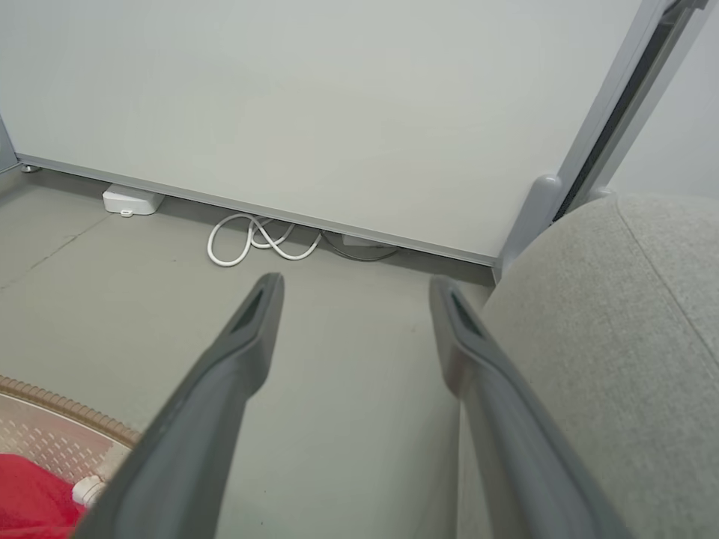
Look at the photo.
1. Which is closer: the seat located at (692, 336), the surface at (255, 202)?
[A] the seat located at (692, 336)
[B] the surface at (255, 202)
[A] the seat located at (692, 336)
2. Which is closer: the surface at (129, 417), the surface at (569, 254)?
[A] the surface at (129, 417)
[B] the surface at (569, 254)
[B] the surface at (569, 254)
3. Which is closer: the surface at (246, 207), the surface at (189, 421)?
[A] the surface at (189, 421)
[B] the surface at (246, 207)
[A] the surface at (189, 421)
4. Which is closer: the surface at (330, 414), the surface at (28, 244)?
[A] the surface at (330, 414)
[B] the surface at (28, 244)
[A] the surface at (330, 414)
5. Based on this photo, what's the distance between the seat located at (692, 336) and the surface at (246, 207)?
[A] 1.101 metres
[B] 0.626 metres
[B] 0.626 metres
6. distance from the surface at (189, 421) to the surface at (569, 254)?
[A] 0.476 metres
[B] 0.853 metres
[C] 0.266 metres
[C] 0.266 metres
